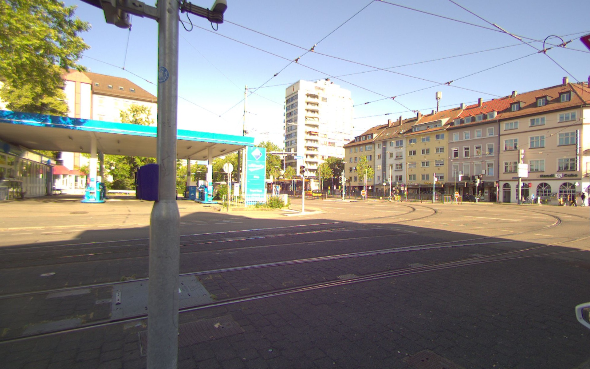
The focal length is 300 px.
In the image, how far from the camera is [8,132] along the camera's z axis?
21513 mm

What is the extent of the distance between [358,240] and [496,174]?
192 ft

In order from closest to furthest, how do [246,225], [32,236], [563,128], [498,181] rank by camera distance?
[32,236] < [246,225] < [563,128] < [498,181]

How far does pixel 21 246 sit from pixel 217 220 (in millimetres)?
7040

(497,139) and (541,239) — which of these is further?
(497,139)

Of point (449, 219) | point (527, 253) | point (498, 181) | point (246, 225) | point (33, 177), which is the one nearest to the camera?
point (527, 253)

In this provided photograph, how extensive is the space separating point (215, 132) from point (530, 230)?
64.0 feet

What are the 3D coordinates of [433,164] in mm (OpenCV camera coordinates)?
(29742, -4648, 65943)

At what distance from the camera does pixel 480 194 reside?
190 ft

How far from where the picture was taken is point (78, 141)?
2543cm

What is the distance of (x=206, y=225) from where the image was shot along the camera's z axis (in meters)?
10.7

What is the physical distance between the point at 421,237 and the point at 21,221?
14.4 m

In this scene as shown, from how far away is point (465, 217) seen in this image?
1442cm

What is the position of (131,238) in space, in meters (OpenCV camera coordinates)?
(-4.22, 1.26, 7.70)

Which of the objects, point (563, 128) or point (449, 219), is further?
point (563, 128)

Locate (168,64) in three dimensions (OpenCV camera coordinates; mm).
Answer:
(-725, -665, 1706)

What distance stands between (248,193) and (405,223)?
10797mm

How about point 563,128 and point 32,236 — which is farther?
point 563,128

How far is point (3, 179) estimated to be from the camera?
19.5 m

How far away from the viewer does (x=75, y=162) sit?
48206 millimetres

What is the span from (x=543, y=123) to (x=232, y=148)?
2004 inches

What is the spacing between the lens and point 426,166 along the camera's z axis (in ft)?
221

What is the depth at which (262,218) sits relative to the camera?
1372cm
